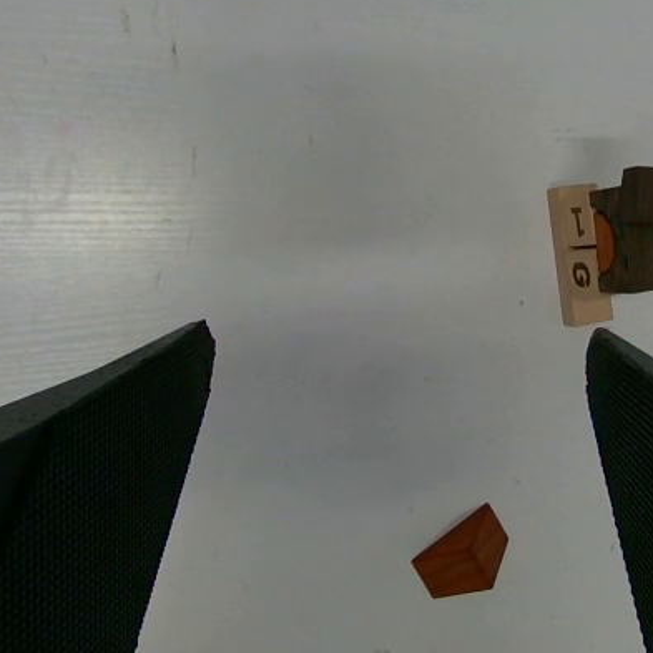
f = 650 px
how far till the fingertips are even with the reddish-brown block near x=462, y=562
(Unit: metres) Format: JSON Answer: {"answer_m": 0.021}
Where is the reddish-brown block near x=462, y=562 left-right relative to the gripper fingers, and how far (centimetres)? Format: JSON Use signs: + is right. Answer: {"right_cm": 3.0}
